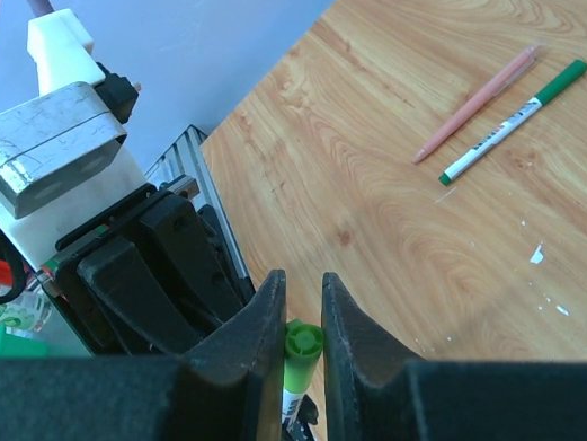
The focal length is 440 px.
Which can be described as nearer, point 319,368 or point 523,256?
point 523,256

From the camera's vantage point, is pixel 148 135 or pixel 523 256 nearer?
pixel 523 256

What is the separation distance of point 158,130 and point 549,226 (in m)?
0.610

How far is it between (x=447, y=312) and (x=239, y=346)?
0.279m

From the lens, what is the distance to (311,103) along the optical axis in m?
0.558

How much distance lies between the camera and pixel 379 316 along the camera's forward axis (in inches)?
14.38

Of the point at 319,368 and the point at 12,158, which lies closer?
the point at 12,158

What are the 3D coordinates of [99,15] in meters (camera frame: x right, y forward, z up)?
(-0.260, 0.594, 0.276)

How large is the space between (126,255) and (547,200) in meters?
0.292

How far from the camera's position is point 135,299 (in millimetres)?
177

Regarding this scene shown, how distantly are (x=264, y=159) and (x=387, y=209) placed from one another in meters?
0.217

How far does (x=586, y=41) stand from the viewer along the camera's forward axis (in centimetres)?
34.9

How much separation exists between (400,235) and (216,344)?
1.050ft

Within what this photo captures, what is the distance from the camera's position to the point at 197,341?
194 millimetres

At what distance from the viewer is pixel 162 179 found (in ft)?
2.384

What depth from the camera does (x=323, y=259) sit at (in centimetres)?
43.1

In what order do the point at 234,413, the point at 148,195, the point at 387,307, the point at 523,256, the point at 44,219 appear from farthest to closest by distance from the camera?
1. the point at 387,307
2. the point at 523,256
3. the point at 148,195
4. the point at 44,219
5. the point at 234,413

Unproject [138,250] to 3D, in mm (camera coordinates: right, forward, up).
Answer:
(-62, 177, -12)

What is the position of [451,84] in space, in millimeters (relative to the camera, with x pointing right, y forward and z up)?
(154, 423, 133)

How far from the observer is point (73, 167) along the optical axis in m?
0.149

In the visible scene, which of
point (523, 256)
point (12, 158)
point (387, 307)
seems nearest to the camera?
point (12, 158)

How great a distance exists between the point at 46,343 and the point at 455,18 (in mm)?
758

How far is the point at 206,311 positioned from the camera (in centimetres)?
19.9
